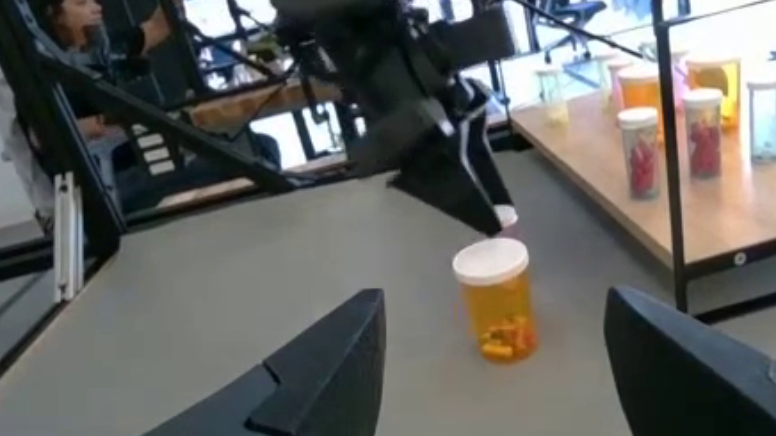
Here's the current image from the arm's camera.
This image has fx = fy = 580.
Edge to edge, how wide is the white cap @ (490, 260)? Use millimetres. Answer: 44 millimetres, roughly.
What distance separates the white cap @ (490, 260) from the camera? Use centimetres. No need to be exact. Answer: Maybe 34 centimetres.
